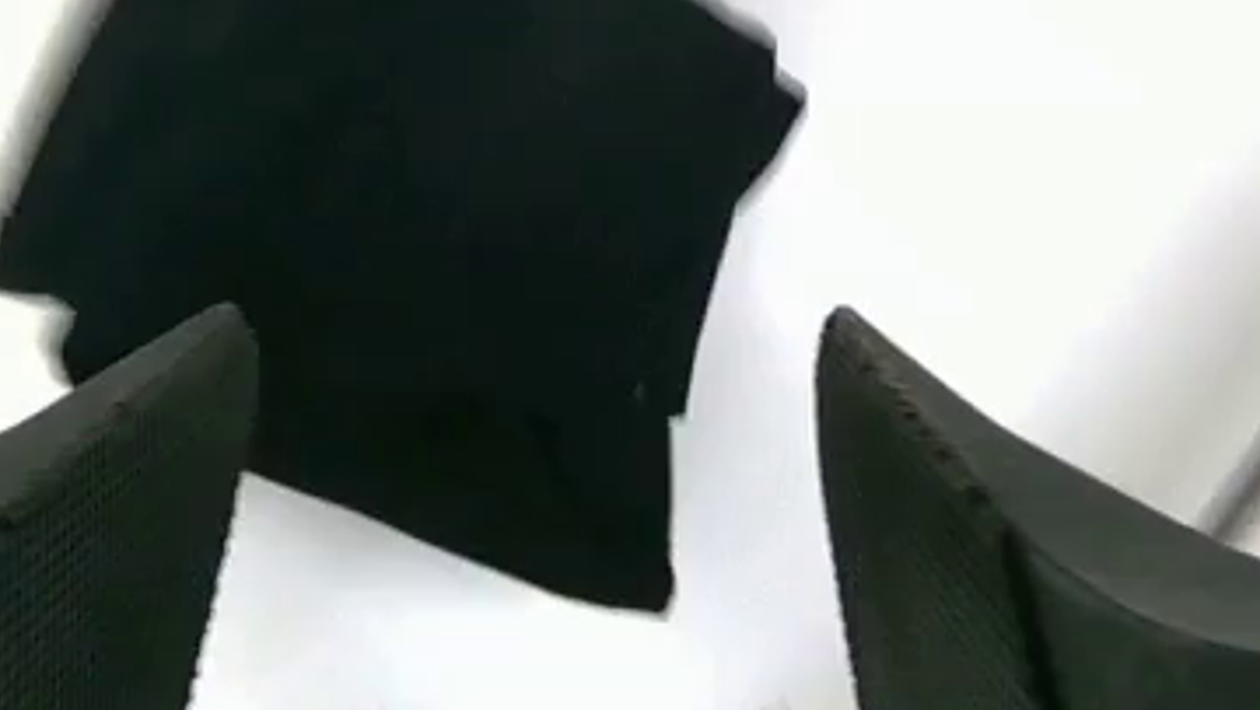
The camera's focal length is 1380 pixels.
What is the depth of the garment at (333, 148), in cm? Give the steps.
Real size ≈ 18.9 cm
Edge pixels: (92, 33), (701, 324)
Size in pixels = √((701 - 92)² + (324 - 33)²) = 675 px
Depth = focal length × real size / size in pixels = 1380 × 18.9 / 675 = 38.6 cm
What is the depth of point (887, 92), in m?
0.434
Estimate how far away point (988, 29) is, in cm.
44.5
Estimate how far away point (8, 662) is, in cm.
8.7
